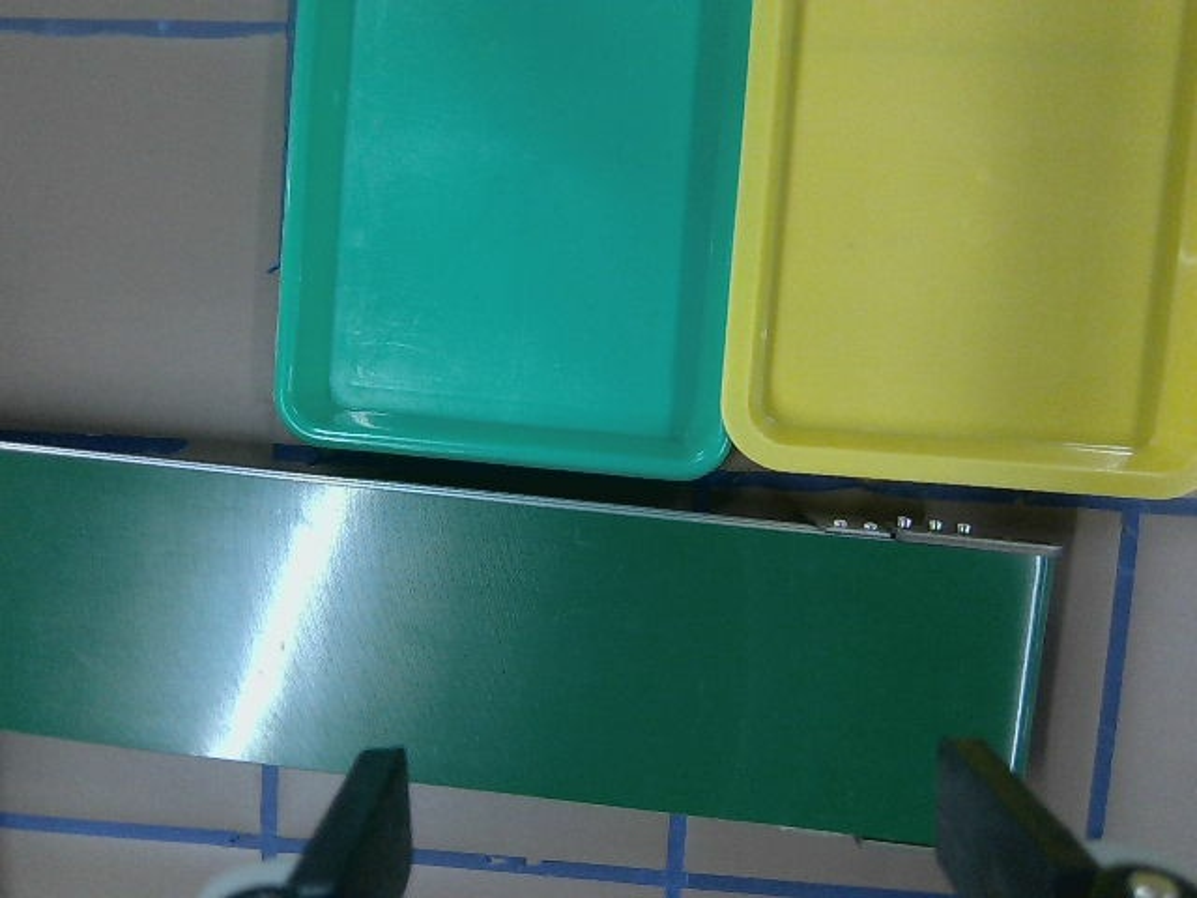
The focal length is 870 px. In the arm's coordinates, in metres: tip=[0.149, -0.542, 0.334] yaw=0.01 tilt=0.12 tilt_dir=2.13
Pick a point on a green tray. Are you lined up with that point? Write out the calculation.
Green tray: pixel (513, 169)
Where the gripper would land: (662, 560)
Offset right in the image ≈ -0.078 m
Offset up in the image ≈ 0.211 m
Image right, in the arm's axes = (cos(yaw), sin(yaw)) = (cos(0.01), sin(0.01)) = (1.000, 0.010)
Image up, in the arm's axes = (-sin(yaw), cos(yaw)) = (-0.010, 1.000)
Move = offset right × image right + offset up × image up = -0.078 × (1.000, 0.010) + 0.211 × (-0.010, 1.000) = (-0.080, 0.210) m
Target = tip + move = (0.149, -0.542) + (-0.080, 0.210) = (0.069, -0.332) m
Length of the move = √((-0.080)² + 0.210²) = 0.225 m
Lined up (within 0.02 m)? 0.225 ≥ 0.02, so no
